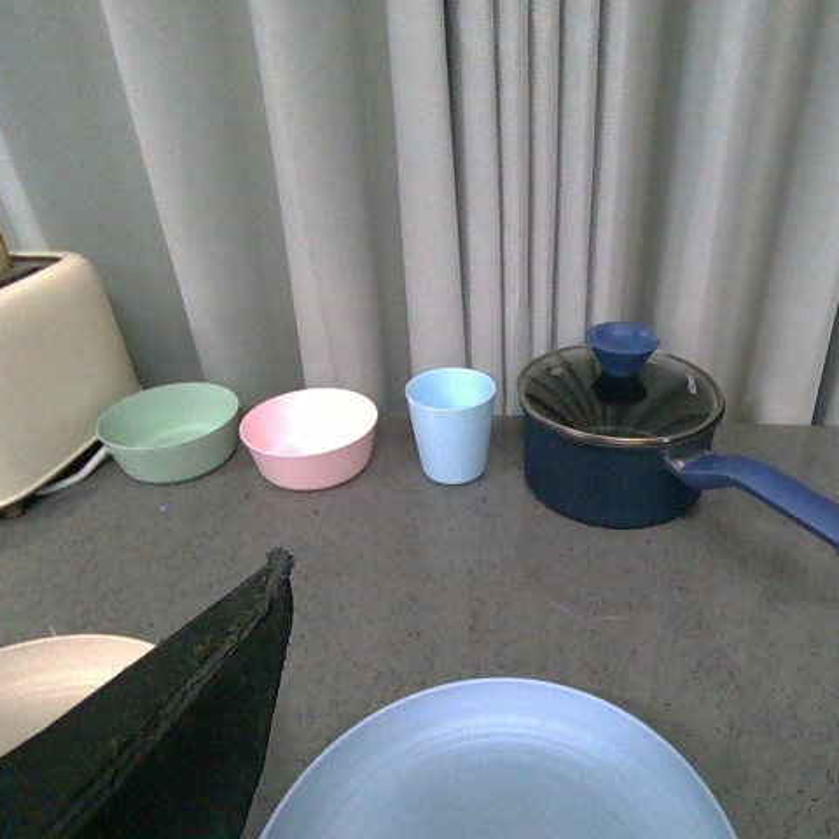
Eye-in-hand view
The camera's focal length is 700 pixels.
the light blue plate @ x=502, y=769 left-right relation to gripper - left
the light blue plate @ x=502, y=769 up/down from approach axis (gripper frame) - down by 26.8 cm
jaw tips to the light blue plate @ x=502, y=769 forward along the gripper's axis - 14.9 cm
